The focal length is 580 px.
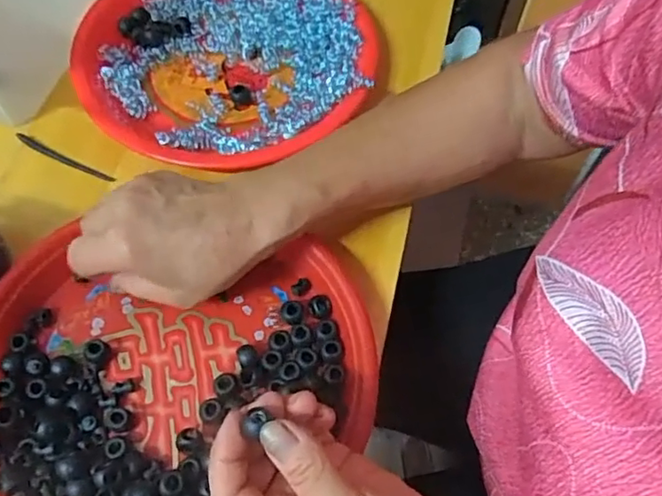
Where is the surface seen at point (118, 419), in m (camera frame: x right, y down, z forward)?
(-0.124, 0.100, 0.326)

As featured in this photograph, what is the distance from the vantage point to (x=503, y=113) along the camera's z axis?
36.1cm

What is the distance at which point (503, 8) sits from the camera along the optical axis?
3.627ft

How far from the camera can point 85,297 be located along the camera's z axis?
1.229 ft

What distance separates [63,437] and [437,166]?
0.889ft

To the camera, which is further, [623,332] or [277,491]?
[277,491]

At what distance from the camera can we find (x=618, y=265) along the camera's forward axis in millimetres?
230

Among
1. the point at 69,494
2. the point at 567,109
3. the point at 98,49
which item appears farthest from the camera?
the point at 98,49

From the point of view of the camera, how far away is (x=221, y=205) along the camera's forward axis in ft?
1.068

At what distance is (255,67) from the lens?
1.587 feet

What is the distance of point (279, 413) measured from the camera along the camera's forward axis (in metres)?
0.267

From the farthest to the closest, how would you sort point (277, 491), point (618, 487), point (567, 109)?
point (567, 109), point (277, 491), point (618, 487)

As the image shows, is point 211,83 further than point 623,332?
Yes

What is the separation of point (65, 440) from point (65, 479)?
2.5cm

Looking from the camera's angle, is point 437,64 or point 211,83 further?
point 437,64

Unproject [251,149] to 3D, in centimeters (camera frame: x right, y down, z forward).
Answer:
(-5.8, -7.0, 42.4)

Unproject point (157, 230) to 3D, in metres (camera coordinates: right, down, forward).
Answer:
(-0.094, -0.009, 0.312)

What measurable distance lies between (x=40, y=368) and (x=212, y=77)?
0.262 m

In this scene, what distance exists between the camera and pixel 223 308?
37.4 centimetres

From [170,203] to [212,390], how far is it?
0.375 feet

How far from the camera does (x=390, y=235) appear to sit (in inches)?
15.92

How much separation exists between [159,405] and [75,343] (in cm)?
7.1

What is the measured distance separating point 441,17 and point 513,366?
37.3cm
